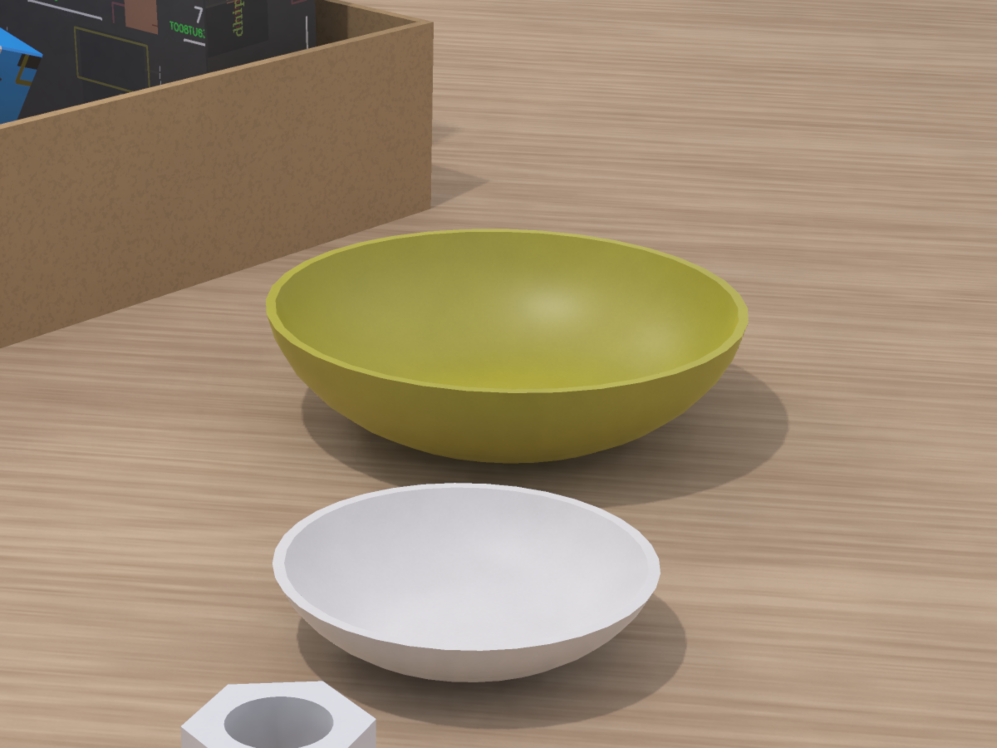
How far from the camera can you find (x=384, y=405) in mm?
748

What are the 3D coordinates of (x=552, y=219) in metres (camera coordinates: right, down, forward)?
(0.021, -0.060, 1.010)

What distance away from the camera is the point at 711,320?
2.701ft

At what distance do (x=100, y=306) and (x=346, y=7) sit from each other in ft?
0.610

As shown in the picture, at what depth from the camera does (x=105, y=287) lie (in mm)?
895

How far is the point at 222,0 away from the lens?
37.46 inches

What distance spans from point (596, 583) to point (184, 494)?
13.9 centimetres

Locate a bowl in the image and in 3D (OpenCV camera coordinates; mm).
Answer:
(506, 339), at (3, -11, 859)

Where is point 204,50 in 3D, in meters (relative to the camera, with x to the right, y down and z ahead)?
(-0.108, -0.119, 0.953)

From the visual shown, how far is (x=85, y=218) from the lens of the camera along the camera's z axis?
880 millimetres

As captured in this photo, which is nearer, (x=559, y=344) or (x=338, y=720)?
(x=338, y=720)

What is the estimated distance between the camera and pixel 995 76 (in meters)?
1.234

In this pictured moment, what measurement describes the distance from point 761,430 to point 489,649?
0.215 m

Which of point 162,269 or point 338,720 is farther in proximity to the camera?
point 162,269

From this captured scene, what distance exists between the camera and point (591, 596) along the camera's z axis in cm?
68.4

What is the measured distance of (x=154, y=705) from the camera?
2.097 ft

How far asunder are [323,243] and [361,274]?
5.03 inches

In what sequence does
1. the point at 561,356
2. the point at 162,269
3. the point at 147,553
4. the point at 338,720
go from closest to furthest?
the point at 338,720 → the point at 147,553 → the point at 561,356 → the point at 162,269
